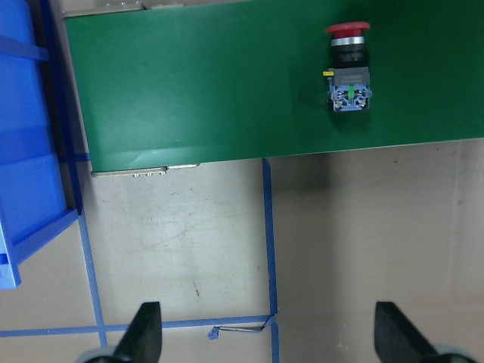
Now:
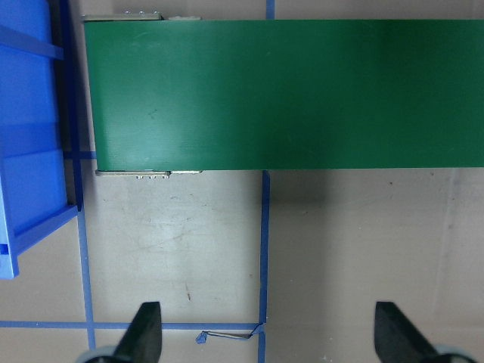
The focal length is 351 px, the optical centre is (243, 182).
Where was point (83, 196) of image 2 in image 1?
[82, 199]
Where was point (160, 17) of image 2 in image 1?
[142, 7]
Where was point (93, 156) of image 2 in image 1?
[88, 158]
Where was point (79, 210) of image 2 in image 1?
[79, 214]
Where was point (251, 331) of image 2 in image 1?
[263, 323]
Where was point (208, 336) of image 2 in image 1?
[220, 331]
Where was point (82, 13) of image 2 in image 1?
[63, 10]
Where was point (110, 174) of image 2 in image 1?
[105, 174]
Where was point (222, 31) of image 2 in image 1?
[208, 16]
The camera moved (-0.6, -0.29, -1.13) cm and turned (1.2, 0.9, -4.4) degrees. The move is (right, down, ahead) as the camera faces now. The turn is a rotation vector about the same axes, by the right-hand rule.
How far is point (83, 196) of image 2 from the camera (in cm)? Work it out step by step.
Match in image 1: (82, 199)
Lens distortion: small
Corrected for the turn = (82, 199) rotated by (-1.2, -0.9, 4.4) degrees = (74, 194)
Shift in x = 74 - 83 = -9 px, too small to triangulate
Estimated depth: about 45.0 cm
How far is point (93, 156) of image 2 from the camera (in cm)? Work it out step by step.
Match in image 1: (88, 158)
Lens distortion: small
Corrected for the turn = (88, 158) rotated by (-1.2, -0.9, 4.4) degrees = (84, 153)
Shift in x = 84 - 93 = -9 px, too small to triangulate
Estimated depth: about 44.0 cm
